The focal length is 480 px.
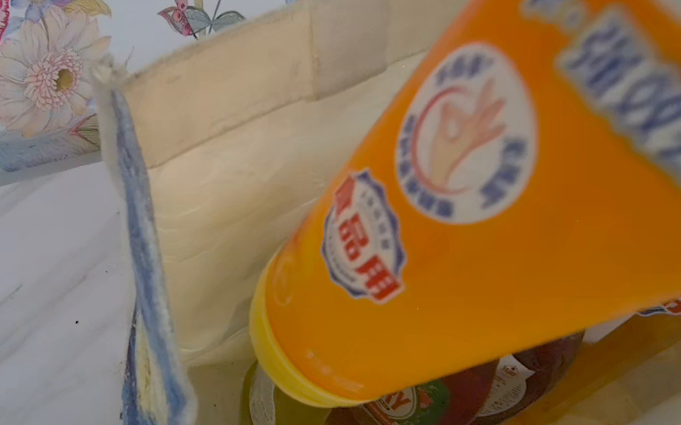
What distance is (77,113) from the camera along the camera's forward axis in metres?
0.471

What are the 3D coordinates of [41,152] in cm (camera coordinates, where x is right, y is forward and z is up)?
(-32.1, 46.7, 6.5)

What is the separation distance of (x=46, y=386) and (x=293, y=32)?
1.028ft

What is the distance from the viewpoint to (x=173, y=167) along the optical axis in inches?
5.70

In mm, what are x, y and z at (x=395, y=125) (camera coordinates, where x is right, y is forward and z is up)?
(9, 98, 15)

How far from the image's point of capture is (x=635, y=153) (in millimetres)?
70

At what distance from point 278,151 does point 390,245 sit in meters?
0.081

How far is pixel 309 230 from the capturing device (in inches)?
4.92

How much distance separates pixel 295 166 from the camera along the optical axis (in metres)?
0.178

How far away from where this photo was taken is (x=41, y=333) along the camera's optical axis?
0.340 m

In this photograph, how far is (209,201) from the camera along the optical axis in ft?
0.541

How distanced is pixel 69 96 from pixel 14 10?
9.2 cm

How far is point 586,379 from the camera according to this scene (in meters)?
0.356

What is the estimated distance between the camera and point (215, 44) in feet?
0.471

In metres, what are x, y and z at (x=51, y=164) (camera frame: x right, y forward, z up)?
(-0.314, 0.474, 0.053)
